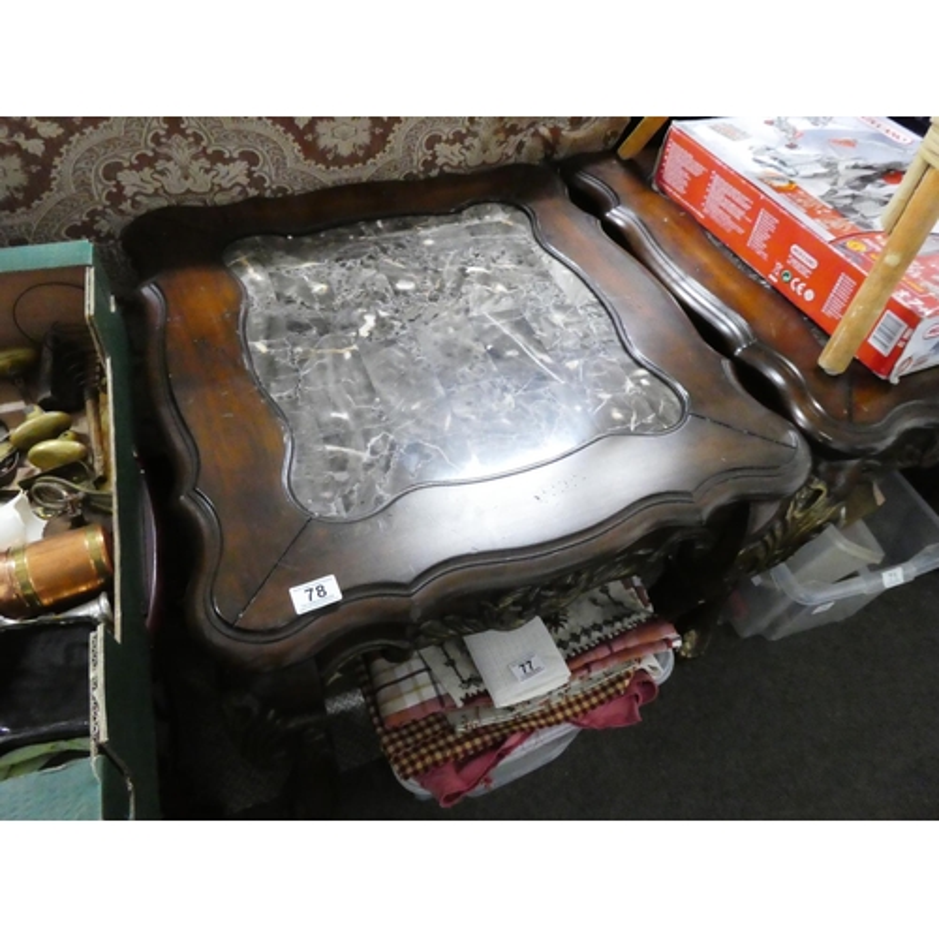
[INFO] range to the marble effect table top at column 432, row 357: 91.6 centimeters
